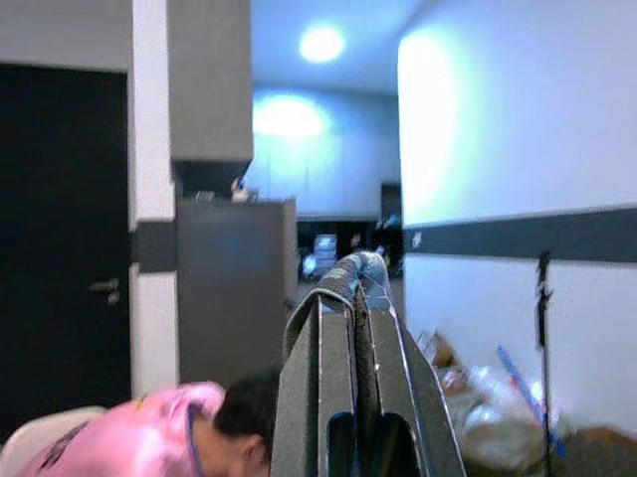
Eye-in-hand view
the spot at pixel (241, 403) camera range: 0.787 m.
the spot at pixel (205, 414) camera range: 0.842 m.
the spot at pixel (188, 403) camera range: 0.862 m.
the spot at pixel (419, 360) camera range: 0.083 m.
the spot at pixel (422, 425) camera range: 0.069 m.
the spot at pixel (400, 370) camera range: 0.078 m.
